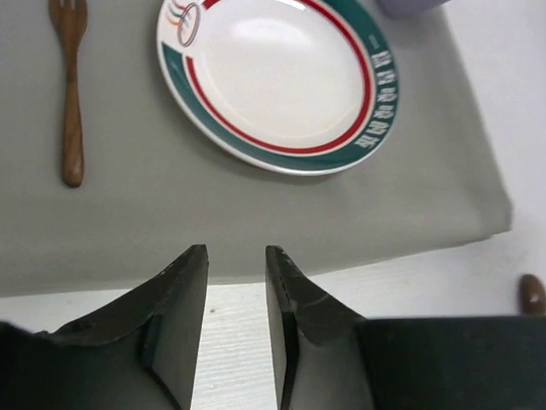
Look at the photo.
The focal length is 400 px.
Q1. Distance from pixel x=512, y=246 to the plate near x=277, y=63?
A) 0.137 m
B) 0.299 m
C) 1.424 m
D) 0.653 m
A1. B

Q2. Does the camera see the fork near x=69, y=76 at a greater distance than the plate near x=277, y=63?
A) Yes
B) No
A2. B

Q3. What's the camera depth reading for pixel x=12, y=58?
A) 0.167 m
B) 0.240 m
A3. B

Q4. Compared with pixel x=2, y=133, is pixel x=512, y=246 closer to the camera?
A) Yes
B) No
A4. B

